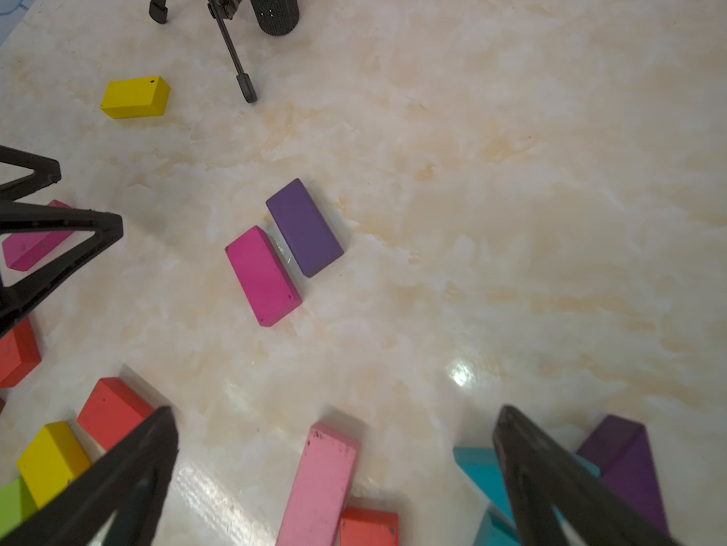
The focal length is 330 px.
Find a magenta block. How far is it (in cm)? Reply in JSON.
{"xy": [269, 289], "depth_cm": 21.4}
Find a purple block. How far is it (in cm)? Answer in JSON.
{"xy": [311, 240], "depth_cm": 21.7}
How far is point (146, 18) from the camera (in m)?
0.36
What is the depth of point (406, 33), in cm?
26.8
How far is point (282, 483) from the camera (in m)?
0.20
